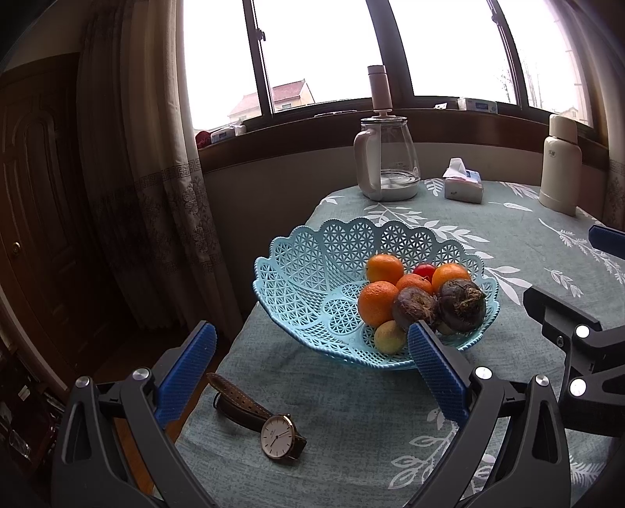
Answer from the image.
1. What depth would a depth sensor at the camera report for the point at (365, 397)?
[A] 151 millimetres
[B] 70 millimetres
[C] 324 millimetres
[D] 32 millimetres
A
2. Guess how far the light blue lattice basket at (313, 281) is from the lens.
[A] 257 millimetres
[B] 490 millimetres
A
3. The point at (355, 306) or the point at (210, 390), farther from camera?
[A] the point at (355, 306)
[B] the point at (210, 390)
A
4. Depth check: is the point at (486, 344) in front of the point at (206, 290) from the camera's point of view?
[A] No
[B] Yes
B
